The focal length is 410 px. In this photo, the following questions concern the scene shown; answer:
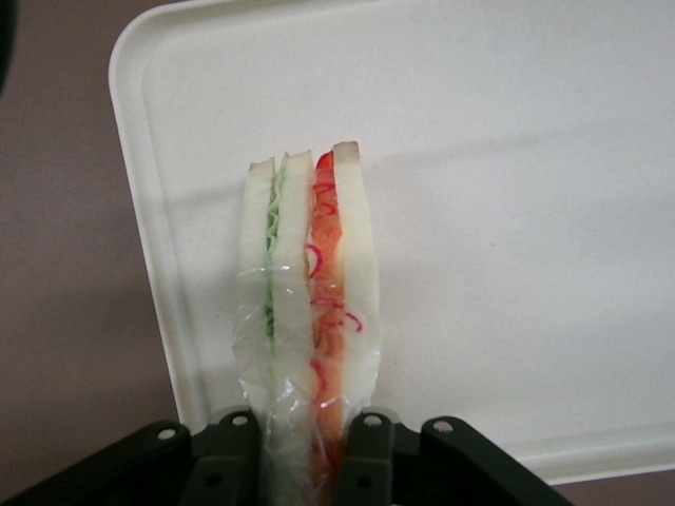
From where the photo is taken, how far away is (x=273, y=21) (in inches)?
7.99

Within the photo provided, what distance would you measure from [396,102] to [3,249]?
0.730ft

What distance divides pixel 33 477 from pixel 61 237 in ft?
0.46

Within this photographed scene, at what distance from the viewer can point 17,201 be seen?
216 mm

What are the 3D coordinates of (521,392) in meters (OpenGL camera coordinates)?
(0.099, -0.073, -0.222)

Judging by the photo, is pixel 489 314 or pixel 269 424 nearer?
pixel 269 424

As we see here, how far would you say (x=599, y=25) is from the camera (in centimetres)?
20.2

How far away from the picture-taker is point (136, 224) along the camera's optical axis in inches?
8.53

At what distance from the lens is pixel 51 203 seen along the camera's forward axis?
216mm

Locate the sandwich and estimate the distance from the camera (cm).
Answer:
(307, 286), 13.4 cm

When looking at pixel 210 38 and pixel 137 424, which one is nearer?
pixel 210 38

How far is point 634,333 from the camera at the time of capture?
0.22m

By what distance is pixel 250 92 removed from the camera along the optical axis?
0.681ft

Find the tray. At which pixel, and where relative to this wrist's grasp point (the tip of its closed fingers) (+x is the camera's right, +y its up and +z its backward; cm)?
(507, 189), offset (9.9, 8.8, -4.8)

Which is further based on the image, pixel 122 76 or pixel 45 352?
pixel 45 352

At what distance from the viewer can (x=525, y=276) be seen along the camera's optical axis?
21.6 centimetres

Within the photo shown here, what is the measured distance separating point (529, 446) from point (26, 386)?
0.28 metres

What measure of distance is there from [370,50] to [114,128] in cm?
13.8

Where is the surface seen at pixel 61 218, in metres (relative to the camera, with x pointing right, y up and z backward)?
(-0.149, 0.021, -0.217)
